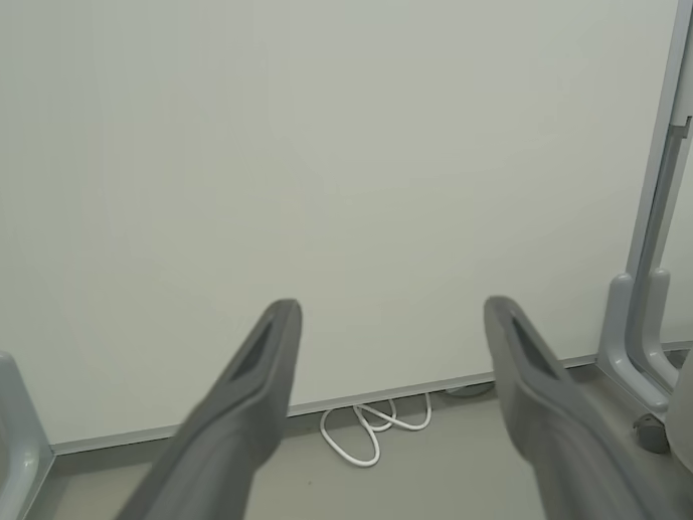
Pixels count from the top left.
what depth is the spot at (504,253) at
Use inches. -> 29.4 in
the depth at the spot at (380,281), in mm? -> 735 mm
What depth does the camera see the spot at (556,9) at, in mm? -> 620 mm
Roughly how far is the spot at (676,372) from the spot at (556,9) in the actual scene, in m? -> 0.643 m
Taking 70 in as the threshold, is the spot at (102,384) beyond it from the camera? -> No
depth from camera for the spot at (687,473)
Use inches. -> 22.5 in
